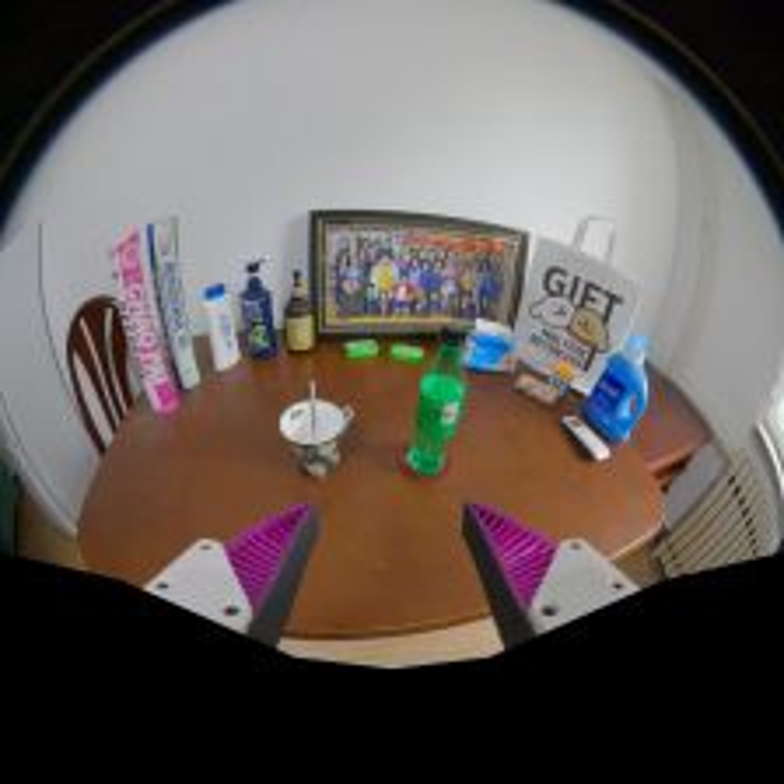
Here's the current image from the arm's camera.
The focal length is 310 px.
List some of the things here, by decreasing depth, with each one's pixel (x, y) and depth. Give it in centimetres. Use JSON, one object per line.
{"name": "framed group photo", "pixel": [372, 274], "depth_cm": 76.4}
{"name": "small green box", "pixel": [365, 348], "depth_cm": 76.4}
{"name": "small green box", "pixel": [400, 351], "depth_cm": 75.8}
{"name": "brown pump bottle", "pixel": [299, 327], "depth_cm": 70.6}
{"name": "white gift bag", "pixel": [575, 309], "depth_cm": 64.5}
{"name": "dark blue pump bottle", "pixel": [257, 302], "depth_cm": 63.4}
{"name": "white remote control", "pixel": [575, 425], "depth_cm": 58.3}
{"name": "white bottle", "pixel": [215, 302], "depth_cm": 58.0}
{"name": "blue detergent bottle", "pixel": [614, 407], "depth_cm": 55.1}
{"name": "patterned mug", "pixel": [313, 432], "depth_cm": 47.6}
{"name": "green soda bottle", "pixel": [442, 386], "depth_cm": 37.4}

